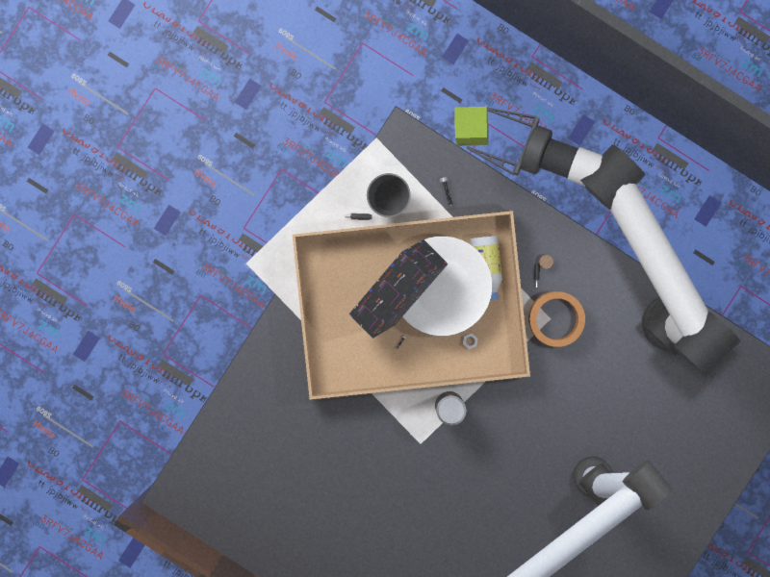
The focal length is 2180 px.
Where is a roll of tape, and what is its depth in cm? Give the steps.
Position in the image: (577, 325)
Endpoints: (537, 338), (576, 299)
Size in the image = √((576 - 537)² + (338 - 299)²) = 55 px
True size ≈ 10.0 cm
Distance = focal length · true size / size in the image = 2180 · 10.0 / 55 = 396.4 cm
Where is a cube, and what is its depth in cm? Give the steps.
Position in the image: (472, 126)
Endpoints: (472, 107), (472, 144)
Size in the image = 144 - 107 = 37 px
True size ≈ 6.5 cm
Distance = focal length · true size / size in the image = 2180 · 6.5 / 37 = 383.0 cm
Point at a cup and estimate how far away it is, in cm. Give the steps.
Position in the image: (388, 195)
Endpoints: (367, 195), (410, 195)
Size in the image = 410 - 367 = 43 px
True size ≈ 7.9 cm
Distance = focal length · true size / size in the image = 2180 · 7.9 / 43 = 400.5 cm
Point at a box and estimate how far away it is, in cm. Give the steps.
Position in the image: (397, 288)
Endpoints: (363, 328), (432, 248)
Size in the image = √((432 - 363)² + (328 - 248)²) = 106 px
True size ≈ 18.8 cm
Distance = focal length · true size / size in the image = 2180 · 18.8 / 106 = 386.6 cm
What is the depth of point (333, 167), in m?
4.68
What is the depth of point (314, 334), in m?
4.01
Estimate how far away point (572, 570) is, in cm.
401.7
